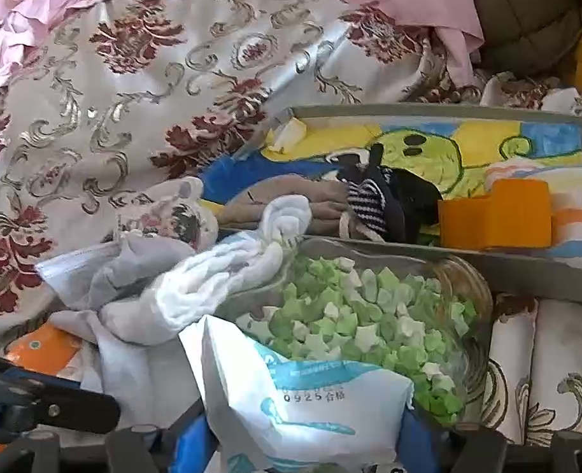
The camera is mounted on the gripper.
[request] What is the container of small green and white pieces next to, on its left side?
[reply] A bundle of white rope or yarn
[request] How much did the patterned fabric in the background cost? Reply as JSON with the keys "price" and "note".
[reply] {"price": null, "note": "can't tell from the photo"}
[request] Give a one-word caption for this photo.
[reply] Clutter
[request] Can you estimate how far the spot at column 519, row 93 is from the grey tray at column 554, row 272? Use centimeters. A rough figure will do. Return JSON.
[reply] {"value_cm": 43}
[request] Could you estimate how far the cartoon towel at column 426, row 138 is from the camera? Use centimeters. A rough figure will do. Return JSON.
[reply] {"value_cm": 48}
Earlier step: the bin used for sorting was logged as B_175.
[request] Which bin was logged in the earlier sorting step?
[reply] B_175
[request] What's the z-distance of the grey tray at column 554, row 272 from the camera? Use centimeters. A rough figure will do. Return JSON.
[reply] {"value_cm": 25}
